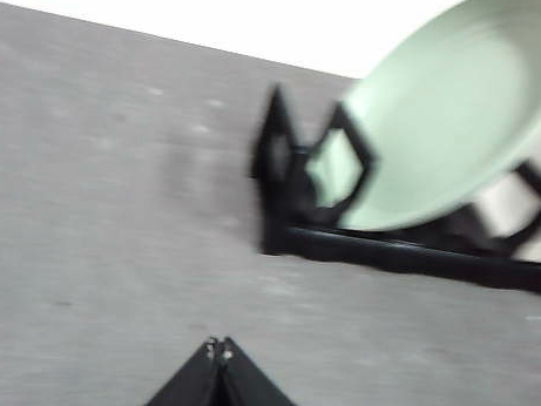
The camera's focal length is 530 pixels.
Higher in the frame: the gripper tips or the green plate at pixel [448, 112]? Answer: In the frame, the green plate at pixel [448, 112] appears higher than the gripper tips.
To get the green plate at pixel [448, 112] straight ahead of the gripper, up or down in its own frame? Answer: You'd move up.
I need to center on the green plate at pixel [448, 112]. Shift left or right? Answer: For the green plate at pixel [448, 112], it's right.
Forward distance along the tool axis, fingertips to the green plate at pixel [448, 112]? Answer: Approximately 27.7 cm.
